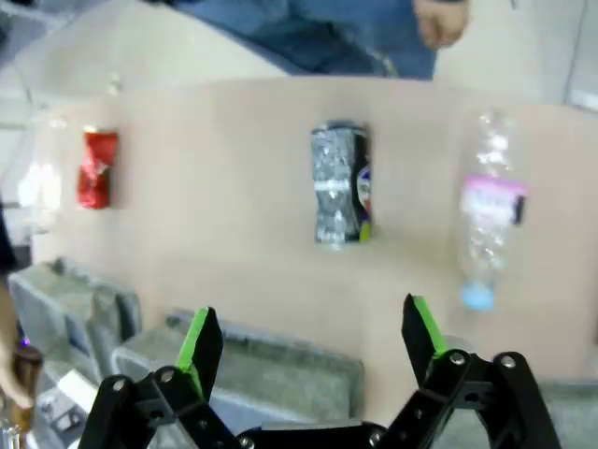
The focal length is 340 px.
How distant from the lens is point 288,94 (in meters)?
0.352

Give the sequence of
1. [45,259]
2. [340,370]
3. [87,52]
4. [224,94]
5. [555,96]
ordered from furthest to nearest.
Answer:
[87,52] → [555,96] → [45,259] → [224,94] → [340,370]

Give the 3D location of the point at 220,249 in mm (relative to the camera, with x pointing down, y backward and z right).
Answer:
(22, -408, -96)

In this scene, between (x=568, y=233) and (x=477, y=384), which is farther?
(x=568, y=233)

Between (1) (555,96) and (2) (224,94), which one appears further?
(1) (555,96)

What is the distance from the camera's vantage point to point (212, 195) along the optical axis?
40.4 cm

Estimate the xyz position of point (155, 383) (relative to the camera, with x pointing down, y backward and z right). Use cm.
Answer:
(4.8, -9.4, -4.6)

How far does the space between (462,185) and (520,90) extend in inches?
35.95

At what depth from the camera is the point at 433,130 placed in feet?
0.984

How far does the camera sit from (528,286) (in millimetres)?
279

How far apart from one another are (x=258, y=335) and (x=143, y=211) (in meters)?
0.239

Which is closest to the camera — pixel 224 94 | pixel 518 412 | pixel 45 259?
pixel 518 412

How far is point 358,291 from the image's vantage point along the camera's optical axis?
34.8 centimetres

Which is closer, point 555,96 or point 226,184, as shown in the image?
point 226,184

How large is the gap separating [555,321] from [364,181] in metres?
0.246

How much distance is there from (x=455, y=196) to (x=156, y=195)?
37.4 centimetres

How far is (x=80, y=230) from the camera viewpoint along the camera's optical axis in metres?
0.532

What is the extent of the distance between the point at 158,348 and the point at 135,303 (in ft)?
0.507

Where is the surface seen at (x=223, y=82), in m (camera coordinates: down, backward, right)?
(-0.180, -0.381, -0.092)

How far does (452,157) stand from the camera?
29.6 centimetres

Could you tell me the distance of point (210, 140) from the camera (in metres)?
0.397

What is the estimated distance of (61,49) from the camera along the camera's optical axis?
174.8cm

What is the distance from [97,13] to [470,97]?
229.9 cm
